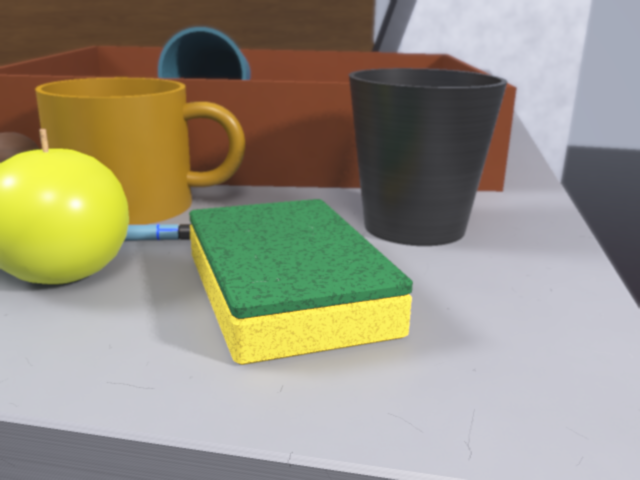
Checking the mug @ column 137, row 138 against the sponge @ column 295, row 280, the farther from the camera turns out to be the mug.
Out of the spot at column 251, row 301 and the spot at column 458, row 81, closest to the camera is the spot at column 251, row 301.
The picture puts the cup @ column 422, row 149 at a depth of 12.8 in.
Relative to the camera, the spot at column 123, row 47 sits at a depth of 26.2 in.
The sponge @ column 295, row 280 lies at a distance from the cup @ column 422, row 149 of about 4.7 in.
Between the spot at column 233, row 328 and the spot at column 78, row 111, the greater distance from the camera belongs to the spot at column 78, row 111.
